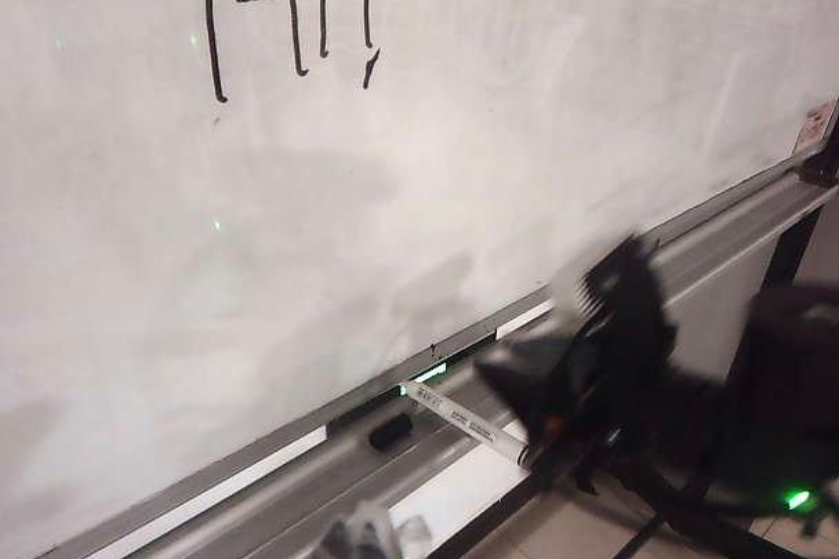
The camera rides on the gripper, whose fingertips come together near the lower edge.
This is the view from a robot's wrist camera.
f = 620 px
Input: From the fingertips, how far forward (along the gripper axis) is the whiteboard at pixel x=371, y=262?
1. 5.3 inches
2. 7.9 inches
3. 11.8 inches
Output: 3
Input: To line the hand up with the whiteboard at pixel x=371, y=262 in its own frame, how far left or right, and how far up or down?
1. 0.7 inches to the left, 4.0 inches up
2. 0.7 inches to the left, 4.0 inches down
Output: 2
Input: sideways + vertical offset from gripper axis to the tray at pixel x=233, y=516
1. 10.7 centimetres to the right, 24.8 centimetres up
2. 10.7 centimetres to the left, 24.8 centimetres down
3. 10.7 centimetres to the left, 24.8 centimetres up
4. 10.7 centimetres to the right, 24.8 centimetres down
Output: 2
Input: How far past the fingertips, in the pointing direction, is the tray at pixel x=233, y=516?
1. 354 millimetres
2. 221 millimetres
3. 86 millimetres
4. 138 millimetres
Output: 2
